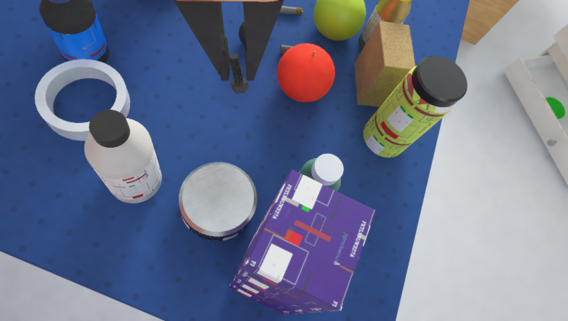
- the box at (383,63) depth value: 46 cm
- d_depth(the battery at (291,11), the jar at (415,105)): 17 cm
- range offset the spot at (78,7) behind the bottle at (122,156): 7 cm
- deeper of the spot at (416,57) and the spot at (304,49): the spot at (416,57)
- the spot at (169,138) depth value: 47 cm
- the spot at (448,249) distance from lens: 128 cm
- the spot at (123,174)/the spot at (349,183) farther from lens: the spot at (349,183)
